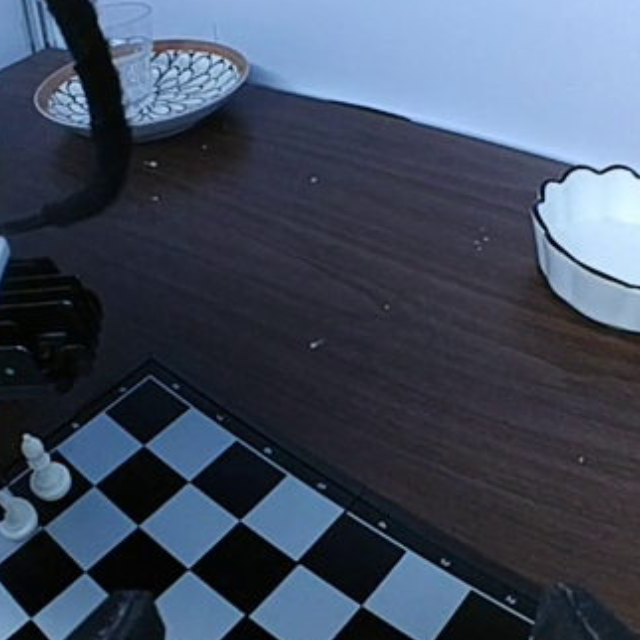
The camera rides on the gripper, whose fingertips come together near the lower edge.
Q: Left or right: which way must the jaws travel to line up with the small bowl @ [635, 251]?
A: right
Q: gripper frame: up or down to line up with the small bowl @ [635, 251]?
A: down
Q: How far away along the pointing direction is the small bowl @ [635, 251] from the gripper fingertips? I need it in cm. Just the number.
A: 34.0
